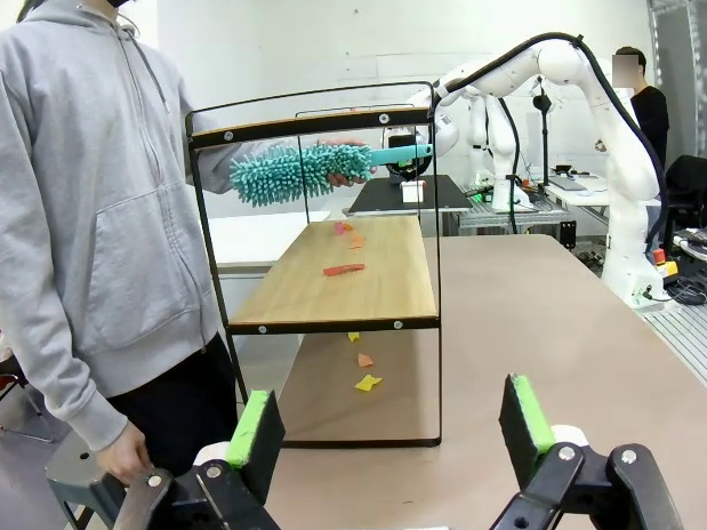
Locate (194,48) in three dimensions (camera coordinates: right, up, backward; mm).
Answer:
(-995, 1355, -2221)

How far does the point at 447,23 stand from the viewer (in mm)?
3147

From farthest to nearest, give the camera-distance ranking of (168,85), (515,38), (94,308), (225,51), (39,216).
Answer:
(515,38), (225,51), (168,85), (94,308), (39,216)

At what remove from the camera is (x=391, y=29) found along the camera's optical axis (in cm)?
321.8

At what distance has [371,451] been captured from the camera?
0.414 m

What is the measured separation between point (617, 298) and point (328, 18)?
3.469 m

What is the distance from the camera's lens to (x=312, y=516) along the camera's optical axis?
0.334m

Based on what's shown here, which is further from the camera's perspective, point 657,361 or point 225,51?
point 225,51

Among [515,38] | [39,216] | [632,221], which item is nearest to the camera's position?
[39,216]

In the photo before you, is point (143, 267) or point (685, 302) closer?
point (143, 267)

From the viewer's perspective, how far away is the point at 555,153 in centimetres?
337.9

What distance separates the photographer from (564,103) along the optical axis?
325.0 cm

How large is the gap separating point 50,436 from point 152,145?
1.899m

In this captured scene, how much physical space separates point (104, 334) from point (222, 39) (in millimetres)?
2808

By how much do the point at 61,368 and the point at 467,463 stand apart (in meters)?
0.430

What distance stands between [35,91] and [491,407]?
61.9 centimetres

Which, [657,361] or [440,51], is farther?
[440,51]

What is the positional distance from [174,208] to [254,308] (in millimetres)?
209

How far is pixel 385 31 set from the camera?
3230mm

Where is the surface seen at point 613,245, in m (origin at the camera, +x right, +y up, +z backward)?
(0.658, 0.052, -0.906)

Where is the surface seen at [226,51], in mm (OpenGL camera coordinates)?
(-920, 1542, -2637)

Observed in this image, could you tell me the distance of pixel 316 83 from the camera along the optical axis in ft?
11.248

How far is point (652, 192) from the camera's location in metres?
0.791
